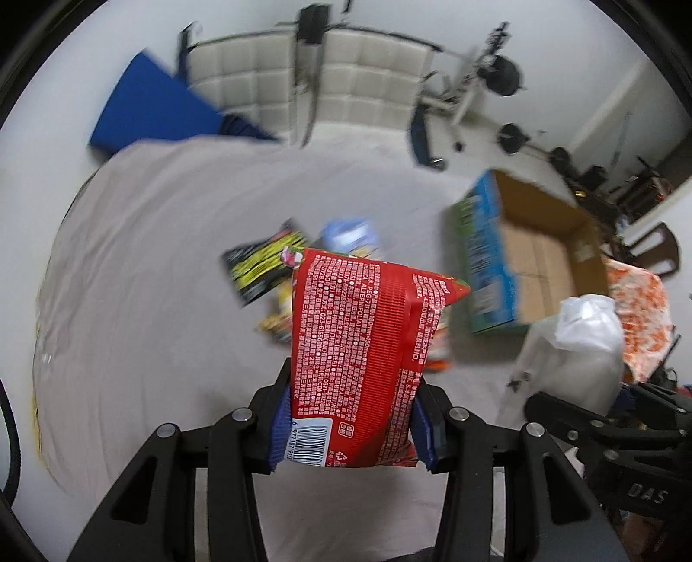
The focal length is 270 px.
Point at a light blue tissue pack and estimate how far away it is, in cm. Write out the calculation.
Position in the image: (350, 234)
Edges: (321, 232), (378, 241)
Size in the image = sqrt((378 - 321)^2 + (241 - 232)^2) = 58 px
True size: about 7.7 cm
Distance from the camera = focal length * true size / size in the image = 270 * 7.7 / 58 = 35.8 cm
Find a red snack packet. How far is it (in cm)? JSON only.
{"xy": [363, 346], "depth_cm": 7.5}
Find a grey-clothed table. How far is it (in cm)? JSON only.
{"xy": [152, 303], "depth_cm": 28.6}
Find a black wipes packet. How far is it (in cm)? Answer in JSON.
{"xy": [260, 264], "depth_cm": 33.1}
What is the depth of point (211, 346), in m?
0.288
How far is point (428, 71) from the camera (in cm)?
139.9
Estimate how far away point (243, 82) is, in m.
0.631
